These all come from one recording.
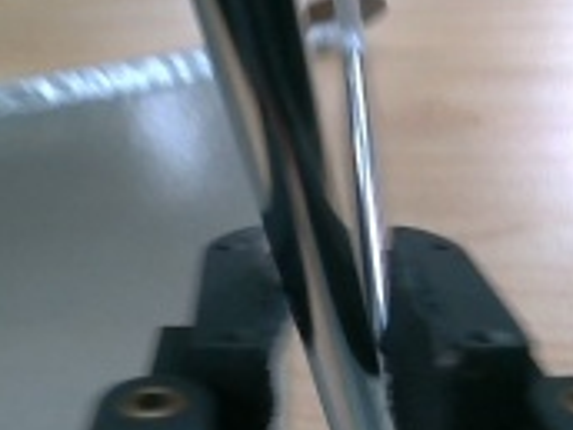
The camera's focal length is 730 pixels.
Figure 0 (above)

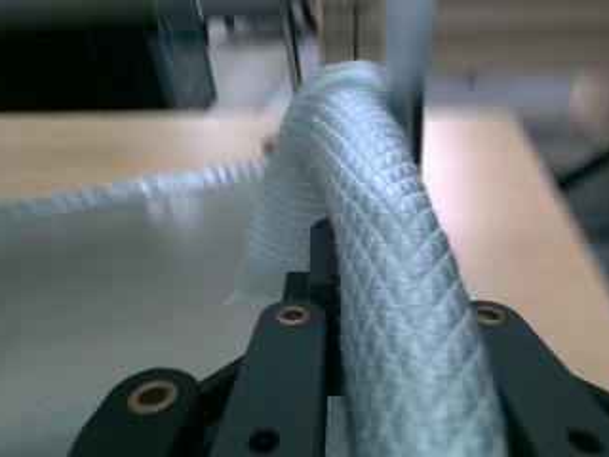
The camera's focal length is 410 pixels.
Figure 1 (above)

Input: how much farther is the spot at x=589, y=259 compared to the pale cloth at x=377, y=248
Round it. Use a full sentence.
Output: The distance from the camera to the spot at x=589, y=259 exceeds that to the pale cloth at x=377, y=248 by 0.20 meters.
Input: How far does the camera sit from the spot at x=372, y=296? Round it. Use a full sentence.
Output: From the lens, the spot at x=372, y=296 is about 0.07 meters away.
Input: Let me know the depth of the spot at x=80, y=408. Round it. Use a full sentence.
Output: From the viewpoint of this photo, the spot at x=80, y=408 is 0.23 meters away.
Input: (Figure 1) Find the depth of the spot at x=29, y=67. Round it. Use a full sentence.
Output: Seen from the camera, the spot at x=29, y=67 lies at a depth of 1.30 meters.
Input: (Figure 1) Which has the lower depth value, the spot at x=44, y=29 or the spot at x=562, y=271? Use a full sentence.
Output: Out of the spot at x=44, y=29 and the spot at x=562, y=271, closest to the camera is the spot at x=562, y=271.
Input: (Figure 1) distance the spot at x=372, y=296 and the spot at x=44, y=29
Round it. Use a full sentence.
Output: The spot at x=372, y=296 and the spot at x=44, y=29 sit about 1.58 meters from each other.
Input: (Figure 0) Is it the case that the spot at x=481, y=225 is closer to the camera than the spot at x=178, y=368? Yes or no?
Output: no
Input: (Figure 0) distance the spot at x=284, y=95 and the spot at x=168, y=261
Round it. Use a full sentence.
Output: Measured point to point, the spot at x=284, y=95 and the spot at x=168, y=261 are 0.20 meters apart.
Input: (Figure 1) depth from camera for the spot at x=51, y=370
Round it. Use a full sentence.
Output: The depth of the spot at x=51, y=370 is 0.25 meters.
